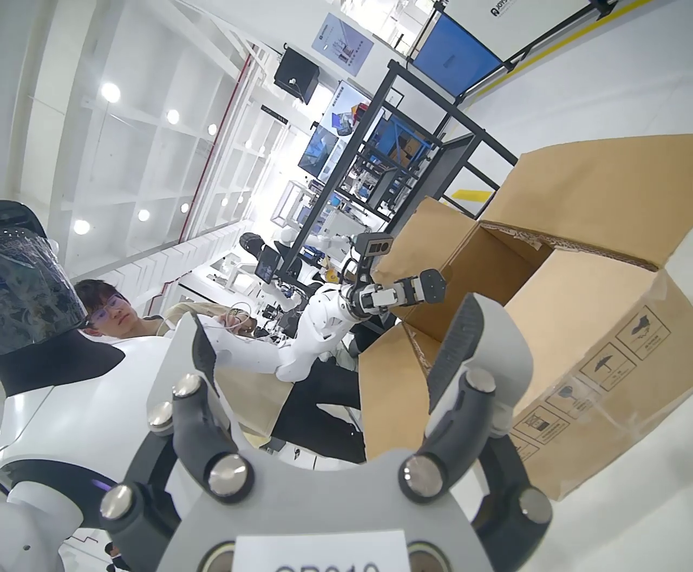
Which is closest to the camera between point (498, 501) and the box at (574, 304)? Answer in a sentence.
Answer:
The closer one is point (498, 501).
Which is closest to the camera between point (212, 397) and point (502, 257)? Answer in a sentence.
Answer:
The closer one is point (212, 397).
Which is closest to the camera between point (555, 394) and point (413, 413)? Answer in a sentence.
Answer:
The closer one is point (555, 394).
